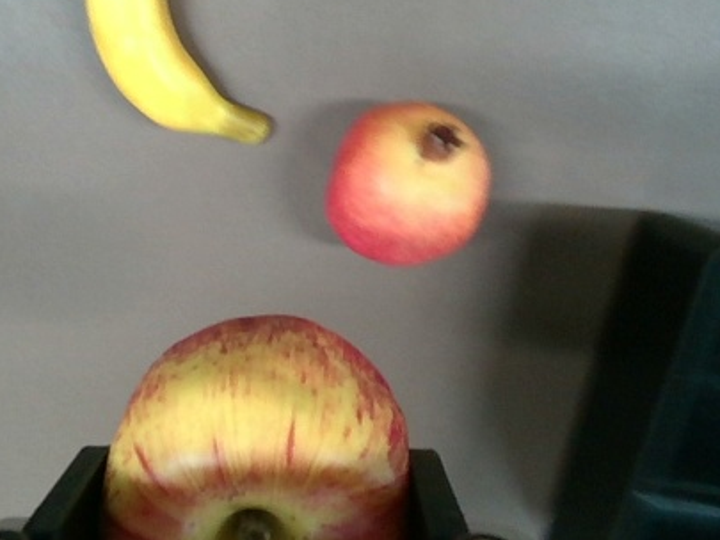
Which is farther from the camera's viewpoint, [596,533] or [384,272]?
[384,272]

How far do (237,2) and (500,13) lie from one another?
134mm

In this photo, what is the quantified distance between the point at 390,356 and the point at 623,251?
14.3 centimetres

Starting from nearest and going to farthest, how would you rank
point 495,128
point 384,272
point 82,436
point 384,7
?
point 384,7
point 495,128
point 384,272
point 82,436

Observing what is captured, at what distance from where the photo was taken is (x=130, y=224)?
37.8 centimetres

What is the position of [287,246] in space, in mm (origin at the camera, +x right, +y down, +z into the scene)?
(-42, -14, 386)

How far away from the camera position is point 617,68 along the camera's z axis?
363mm

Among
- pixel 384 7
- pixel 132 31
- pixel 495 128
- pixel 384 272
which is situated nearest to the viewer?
pixel 132 31

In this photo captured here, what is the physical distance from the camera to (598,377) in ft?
1.32

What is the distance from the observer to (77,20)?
341 mm

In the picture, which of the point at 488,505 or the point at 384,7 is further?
the point at 488,505

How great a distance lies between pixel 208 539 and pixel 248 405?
0.089 ft

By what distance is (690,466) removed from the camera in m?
0.44

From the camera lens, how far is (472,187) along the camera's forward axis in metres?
0.31

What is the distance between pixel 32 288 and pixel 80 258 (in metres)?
0.04

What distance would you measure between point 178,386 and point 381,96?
0.26 metres

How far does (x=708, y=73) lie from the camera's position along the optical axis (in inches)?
14.40

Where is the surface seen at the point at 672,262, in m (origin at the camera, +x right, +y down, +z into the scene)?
(0.141, -0.004, 0.324)

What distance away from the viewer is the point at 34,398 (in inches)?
16.22

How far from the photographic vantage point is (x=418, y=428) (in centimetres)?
42.9

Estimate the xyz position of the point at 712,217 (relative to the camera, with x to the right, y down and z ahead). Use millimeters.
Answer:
(191, -29, 391)

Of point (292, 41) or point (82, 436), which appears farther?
point (82, 436)

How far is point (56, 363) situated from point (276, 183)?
0.17 meters
